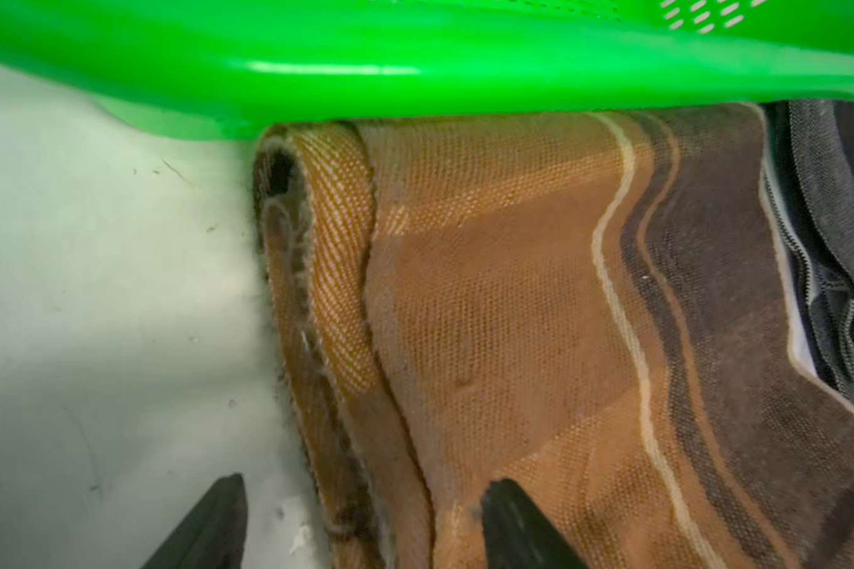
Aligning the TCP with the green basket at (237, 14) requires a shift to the left.
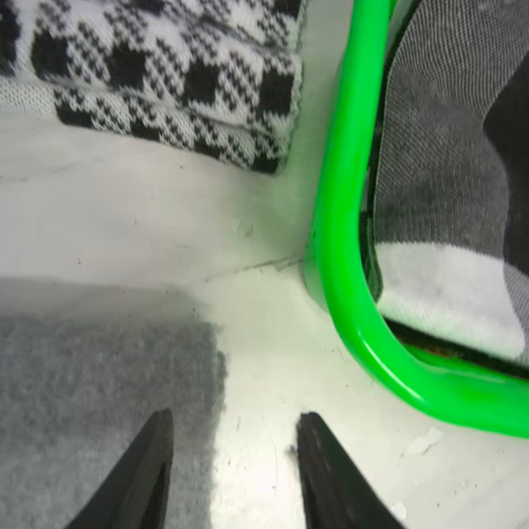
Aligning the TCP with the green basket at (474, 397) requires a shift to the right.
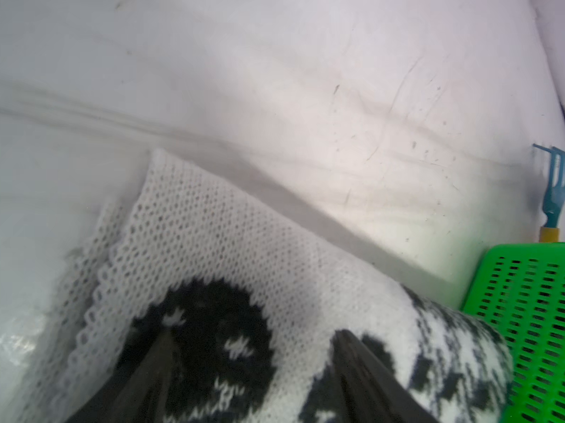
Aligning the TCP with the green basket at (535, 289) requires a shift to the right.
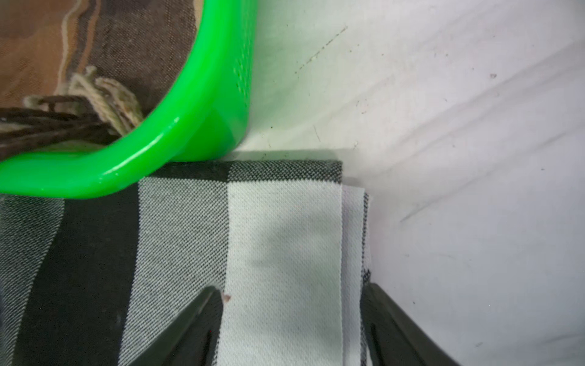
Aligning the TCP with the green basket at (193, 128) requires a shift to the left.
